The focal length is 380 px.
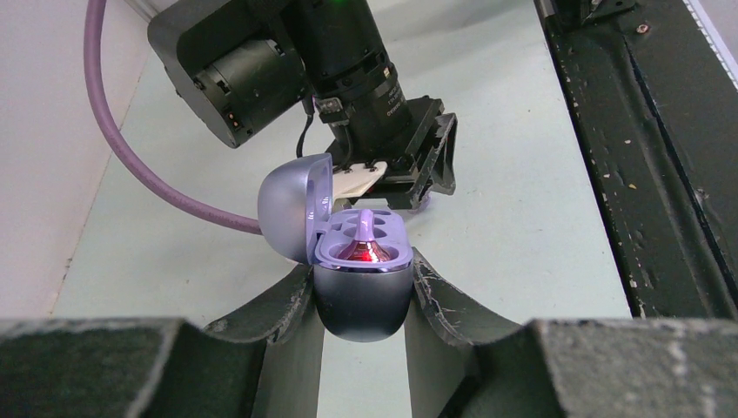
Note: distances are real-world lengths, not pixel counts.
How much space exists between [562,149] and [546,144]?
0.053ft

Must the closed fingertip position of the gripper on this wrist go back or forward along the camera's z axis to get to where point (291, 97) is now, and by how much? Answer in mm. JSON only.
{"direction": "forward", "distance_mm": 63}

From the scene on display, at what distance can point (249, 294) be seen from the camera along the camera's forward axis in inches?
16.41

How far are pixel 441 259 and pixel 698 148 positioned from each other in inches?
9.06

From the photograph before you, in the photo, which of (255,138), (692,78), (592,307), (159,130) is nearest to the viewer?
(592,307)

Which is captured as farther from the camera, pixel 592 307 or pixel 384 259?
pixel 592 307

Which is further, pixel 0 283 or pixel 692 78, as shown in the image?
pixel 0 283

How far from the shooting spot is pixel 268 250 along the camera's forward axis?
433mm

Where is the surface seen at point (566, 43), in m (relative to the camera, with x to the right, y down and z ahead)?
(0.209, -0.177, 0.397)

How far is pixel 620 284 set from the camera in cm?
28.9

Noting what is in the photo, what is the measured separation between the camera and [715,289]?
264 millimetres

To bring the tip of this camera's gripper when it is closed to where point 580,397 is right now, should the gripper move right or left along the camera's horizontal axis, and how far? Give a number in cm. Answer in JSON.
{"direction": "right", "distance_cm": 1.8}

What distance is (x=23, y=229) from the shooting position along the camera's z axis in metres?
0.53

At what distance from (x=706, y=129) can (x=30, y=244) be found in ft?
2.68

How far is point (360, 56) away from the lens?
8.74 inches

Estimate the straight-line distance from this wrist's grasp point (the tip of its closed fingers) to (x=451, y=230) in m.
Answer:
0.23

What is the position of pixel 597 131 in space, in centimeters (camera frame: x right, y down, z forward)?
(21.0, -7.3, 34.6)

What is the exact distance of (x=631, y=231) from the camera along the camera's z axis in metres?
0.30

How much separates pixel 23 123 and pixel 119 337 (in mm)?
738

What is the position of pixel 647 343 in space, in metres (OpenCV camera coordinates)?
(0.024, 0.012, 0.033)

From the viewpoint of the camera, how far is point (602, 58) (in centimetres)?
37.3

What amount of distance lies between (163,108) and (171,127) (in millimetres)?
66

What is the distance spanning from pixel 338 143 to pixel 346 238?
0.16 metres

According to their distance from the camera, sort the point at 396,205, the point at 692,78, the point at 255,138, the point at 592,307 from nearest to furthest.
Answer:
the point at 396,205, the point at 592,307, the point at 692,78, the point at 255,138

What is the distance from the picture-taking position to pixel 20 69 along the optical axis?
56.6 centimetres

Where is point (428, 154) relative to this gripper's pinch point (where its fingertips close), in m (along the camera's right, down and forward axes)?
(0.040, -0.056, 0.106)
